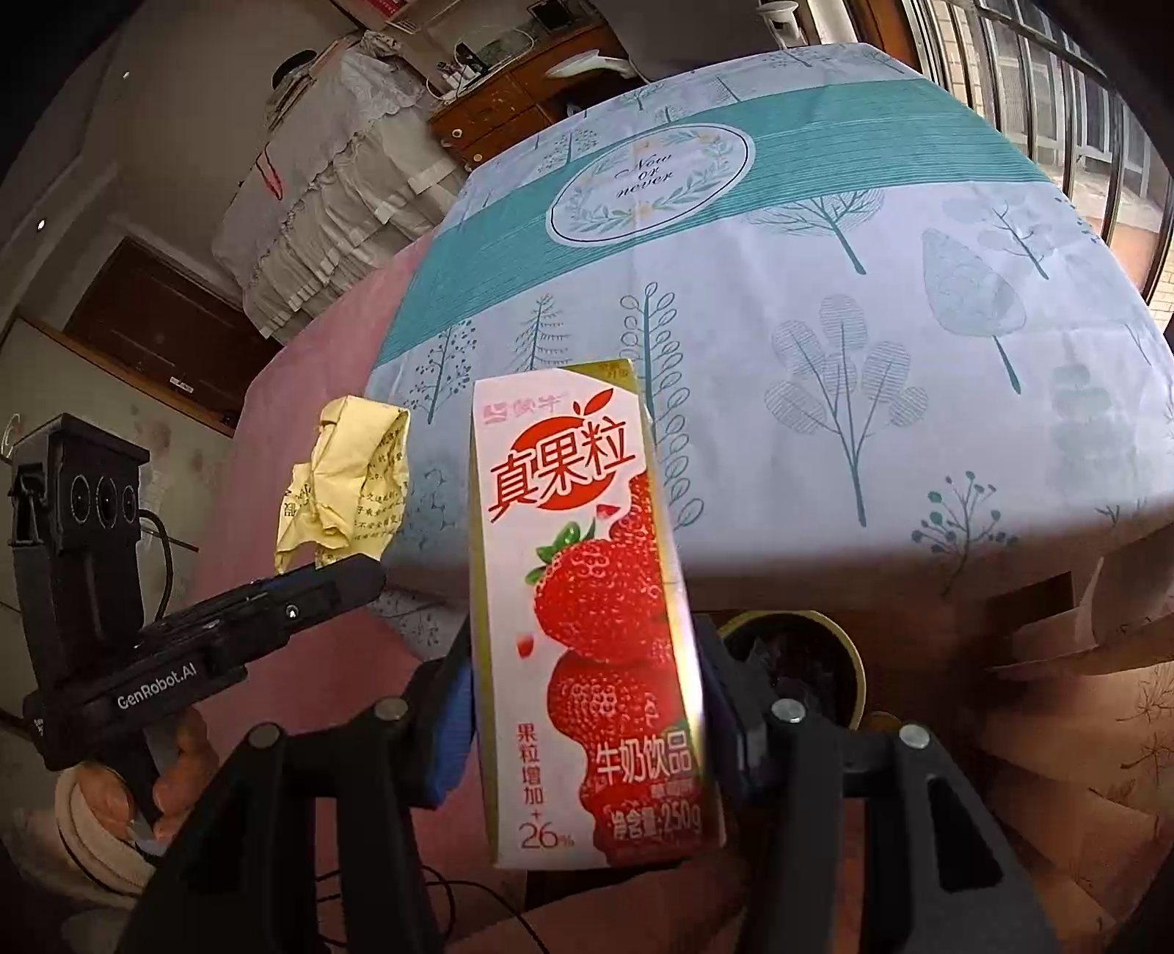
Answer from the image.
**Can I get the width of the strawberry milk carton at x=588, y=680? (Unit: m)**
0.050 m.

